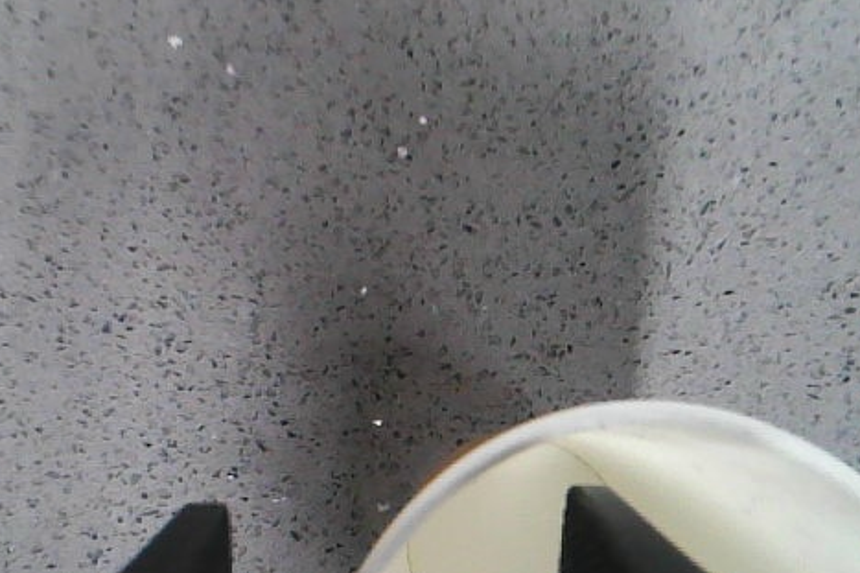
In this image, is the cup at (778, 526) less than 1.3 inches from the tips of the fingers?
No.
